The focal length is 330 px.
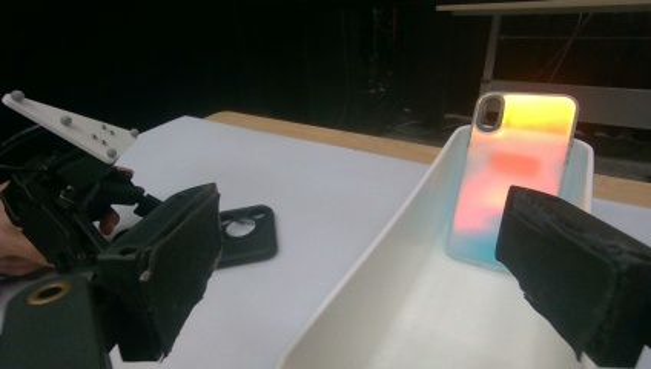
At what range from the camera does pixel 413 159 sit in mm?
492

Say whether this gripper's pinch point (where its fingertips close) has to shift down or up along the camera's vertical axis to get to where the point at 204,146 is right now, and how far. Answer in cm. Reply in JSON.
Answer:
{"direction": "up", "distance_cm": 6.6}

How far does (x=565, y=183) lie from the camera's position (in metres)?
0.26

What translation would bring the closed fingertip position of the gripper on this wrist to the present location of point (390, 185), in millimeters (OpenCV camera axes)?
(70, -4, 289)

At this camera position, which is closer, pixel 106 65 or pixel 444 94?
pixel 106 65

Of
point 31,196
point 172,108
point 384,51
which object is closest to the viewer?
point 31,196

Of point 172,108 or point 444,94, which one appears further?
point 444,94

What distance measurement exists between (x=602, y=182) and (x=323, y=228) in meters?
0.34

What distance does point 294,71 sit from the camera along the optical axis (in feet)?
5.31

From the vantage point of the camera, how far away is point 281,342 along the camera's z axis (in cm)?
23.7

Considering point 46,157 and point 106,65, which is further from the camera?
point 106,65

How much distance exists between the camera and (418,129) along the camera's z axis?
6.705ft

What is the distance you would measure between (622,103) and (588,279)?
1734 millimetres

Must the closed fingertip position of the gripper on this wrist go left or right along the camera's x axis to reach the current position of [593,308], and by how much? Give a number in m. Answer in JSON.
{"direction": "right", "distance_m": 0.043}

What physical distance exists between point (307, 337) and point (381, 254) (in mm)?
66

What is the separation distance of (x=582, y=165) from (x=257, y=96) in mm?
1607

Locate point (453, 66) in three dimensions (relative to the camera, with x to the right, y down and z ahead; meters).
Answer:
(0.637, -0.575, 1.641)

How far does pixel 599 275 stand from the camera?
0.06 metres

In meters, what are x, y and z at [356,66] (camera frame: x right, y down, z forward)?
(0.154, -0.559, 1.599)

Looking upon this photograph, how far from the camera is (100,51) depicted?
106.7 centimetres

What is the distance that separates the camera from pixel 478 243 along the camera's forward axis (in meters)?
0.28

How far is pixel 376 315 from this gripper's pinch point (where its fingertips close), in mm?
120

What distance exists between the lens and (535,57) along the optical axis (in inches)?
60.51

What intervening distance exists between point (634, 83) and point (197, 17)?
187.7cm

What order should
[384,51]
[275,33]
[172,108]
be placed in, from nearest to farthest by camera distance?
[172,108], [275,33], [384,51]

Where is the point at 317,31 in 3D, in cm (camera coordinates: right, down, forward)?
(-3.4, -66.4, 145.6)

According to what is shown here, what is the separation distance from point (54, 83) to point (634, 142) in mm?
2483
